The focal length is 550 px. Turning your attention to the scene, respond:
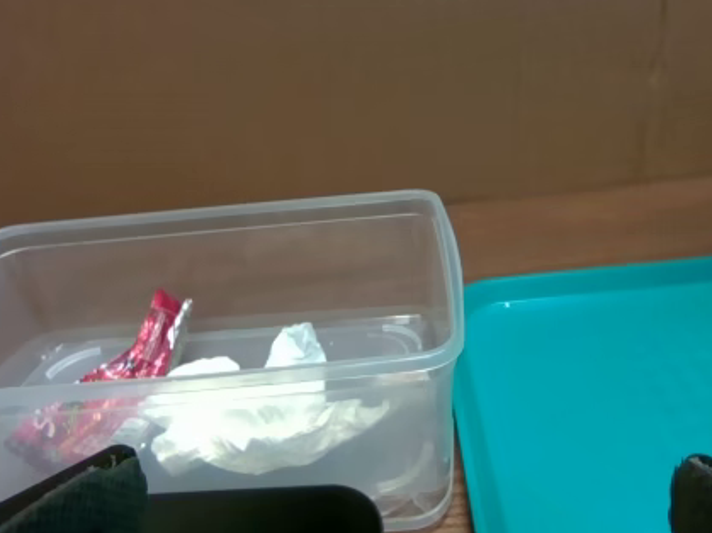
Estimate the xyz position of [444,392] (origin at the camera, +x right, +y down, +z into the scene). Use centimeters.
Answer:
(3.8, 5.4, 23.4)

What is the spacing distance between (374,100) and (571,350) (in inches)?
13.07

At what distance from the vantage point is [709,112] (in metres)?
0.57

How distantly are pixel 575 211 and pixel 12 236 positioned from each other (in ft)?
1.61

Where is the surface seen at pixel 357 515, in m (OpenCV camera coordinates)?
(0.001, 0.109, 0.238)

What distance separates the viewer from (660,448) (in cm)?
28.3

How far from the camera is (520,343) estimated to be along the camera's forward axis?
0.38 meters

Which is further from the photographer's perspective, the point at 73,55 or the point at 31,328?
the point at 73,55

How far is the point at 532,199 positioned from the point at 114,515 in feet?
1.88

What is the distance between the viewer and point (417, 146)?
0.59m

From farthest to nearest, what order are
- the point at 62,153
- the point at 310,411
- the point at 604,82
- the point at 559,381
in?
1. the point at 62,153
2. the point at 604,82
3. the point at 559,381
4. the point at 310,411

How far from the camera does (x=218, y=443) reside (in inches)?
9.84

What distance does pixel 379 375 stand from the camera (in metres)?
0.23

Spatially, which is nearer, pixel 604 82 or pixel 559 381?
pixel 559 381

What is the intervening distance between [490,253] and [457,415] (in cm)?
22.4

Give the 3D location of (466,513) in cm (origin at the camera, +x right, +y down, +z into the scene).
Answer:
(5.6, 12.5, 27.1)

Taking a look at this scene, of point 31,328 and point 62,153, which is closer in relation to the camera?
point 31,328

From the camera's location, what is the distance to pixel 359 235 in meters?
0.39

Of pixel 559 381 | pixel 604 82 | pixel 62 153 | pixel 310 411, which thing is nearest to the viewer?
pixel 310 411

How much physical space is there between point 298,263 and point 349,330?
6.3 cm

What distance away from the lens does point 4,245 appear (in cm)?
39.9

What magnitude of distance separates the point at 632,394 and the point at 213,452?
24.3 cm

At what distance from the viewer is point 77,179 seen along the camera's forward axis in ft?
2.07
